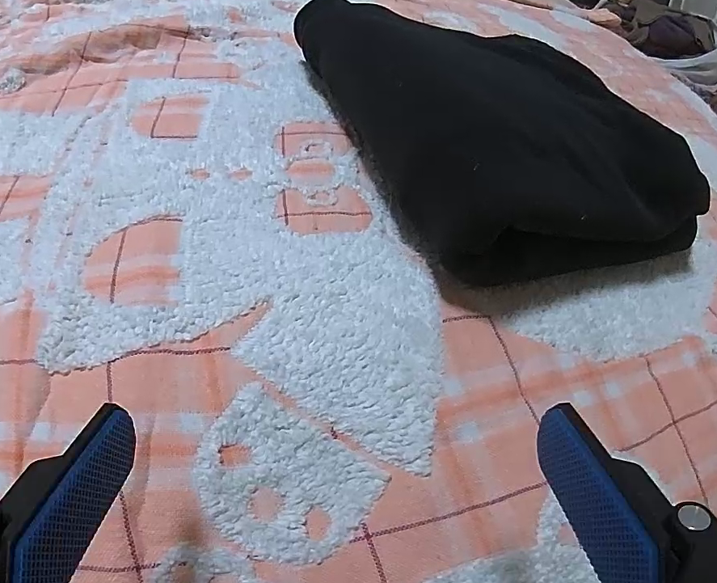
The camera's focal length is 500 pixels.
the spot at pixel 521,550/the spot at pixel 324,77 farther from lens ... The spot at pixel 324,77.
Euclidean distance the spot at pixel 280,517 to the spot at pixel 521,550 ... 8.8cm.
estimated depth of the spot at pixel 574,537 ... 16.2cm.
foreground pick, the spot at pixel 280,517 vs the spot at pixel 229,368 ... The spot at pixel 280,517.
the spot at pixel 523,578 camera distance ... 15.1cm.
distance camera to the spot at pixel 90,226 ... 21.2cm.
Euclidean the spot at pixel 523,578–the spot at pixel 574,537 ... 2.7cm.
